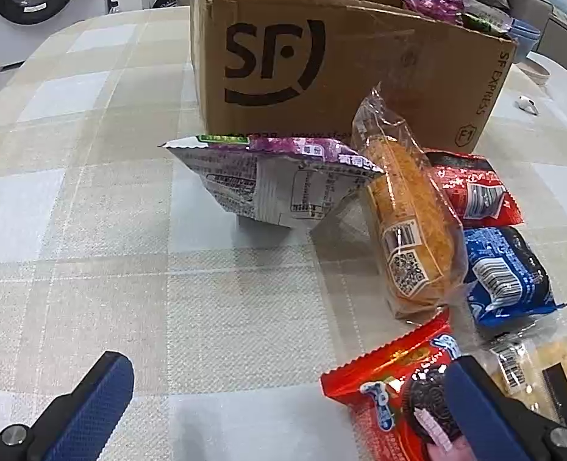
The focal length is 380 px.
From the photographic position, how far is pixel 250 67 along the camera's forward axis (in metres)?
0.21

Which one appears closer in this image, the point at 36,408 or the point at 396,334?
the point at 36,408

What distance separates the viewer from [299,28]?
19.5 cm

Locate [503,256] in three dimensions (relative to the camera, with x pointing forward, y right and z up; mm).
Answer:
(193, 128, -14)

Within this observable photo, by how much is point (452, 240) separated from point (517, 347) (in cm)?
6.1

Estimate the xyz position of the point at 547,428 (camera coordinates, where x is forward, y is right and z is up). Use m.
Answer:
(0.060, 0.059, -0.043)

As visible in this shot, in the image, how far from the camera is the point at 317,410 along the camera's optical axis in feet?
0.54

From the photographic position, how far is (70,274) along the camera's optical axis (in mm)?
195

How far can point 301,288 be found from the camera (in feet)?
0.69

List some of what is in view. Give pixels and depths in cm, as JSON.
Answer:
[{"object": "open cardboard box", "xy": [336, 61], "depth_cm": 21.3}, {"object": "red cookie packet", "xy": [406, 433], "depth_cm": 11.8}]

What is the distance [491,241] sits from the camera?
203 mm

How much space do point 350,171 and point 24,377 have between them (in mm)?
200

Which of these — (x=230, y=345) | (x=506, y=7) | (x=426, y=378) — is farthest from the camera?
(x=506, y=7)

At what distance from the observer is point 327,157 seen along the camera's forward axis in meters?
0.18

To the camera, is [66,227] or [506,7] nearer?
[66,227]

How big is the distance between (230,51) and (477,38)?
0.17m

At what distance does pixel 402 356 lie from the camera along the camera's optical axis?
14.1 cm

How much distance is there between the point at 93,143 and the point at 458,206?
28.5 cm
